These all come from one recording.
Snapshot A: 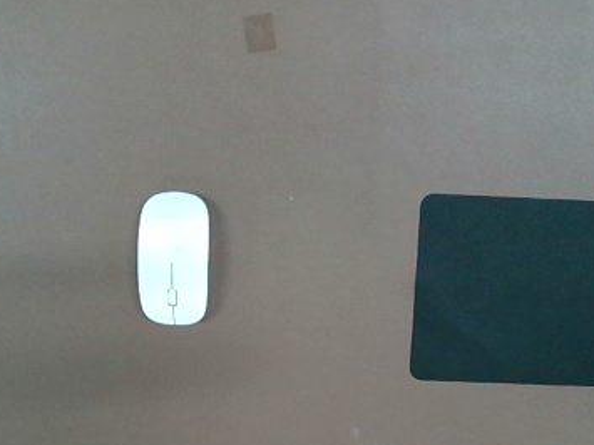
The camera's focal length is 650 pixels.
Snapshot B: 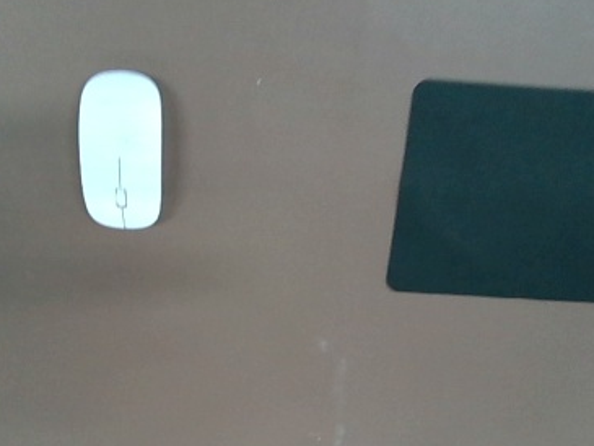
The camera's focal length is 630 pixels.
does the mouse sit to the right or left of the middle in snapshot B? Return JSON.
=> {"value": "left"}
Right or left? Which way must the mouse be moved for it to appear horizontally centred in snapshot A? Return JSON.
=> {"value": "right"}
